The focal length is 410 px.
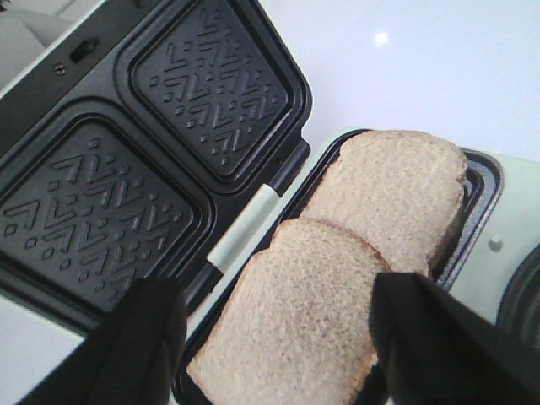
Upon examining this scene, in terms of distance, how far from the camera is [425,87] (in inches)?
16.83

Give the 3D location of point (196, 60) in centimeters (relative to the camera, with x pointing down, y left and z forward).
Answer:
(-9.0, 4.9, 28.4)

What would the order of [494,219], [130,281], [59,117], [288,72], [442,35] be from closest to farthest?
[59,117]
[494,219]
[130,281]
[288,72]
[442,35]

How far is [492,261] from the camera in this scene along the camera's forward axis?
24.2cm

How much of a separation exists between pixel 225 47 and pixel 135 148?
0.321 feet

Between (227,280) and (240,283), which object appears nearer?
(240,283)

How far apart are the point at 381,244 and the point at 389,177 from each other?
0.171 ft

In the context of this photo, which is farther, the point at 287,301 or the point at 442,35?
the point at 442,35

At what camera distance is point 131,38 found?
253 millimetres

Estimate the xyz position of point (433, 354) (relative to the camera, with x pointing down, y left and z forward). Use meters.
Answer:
(0.031, -0.032, 0.081)

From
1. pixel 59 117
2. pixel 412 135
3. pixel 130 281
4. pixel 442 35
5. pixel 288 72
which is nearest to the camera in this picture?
pixel 59 117

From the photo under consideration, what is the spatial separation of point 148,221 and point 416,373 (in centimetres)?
22.9

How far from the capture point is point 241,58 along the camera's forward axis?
12.09 inches

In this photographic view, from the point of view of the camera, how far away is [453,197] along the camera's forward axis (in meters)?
0.259

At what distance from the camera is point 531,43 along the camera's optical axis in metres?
0.403

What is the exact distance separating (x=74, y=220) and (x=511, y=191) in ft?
0.881

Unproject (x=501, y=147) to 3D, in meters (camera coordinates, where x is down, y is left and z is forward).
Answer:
(-0.038, -0.195, 0.349)

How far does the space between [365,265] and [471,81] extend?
265 mm

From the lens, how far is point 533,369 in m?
0.069

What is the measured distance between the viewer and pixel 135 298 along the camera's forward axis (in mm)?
105

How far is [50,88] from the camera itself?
23.0 cm

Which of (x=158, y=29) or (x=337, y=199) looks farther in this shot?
(x=337, y=199)

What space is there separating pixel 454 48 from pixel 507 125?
0.128 m
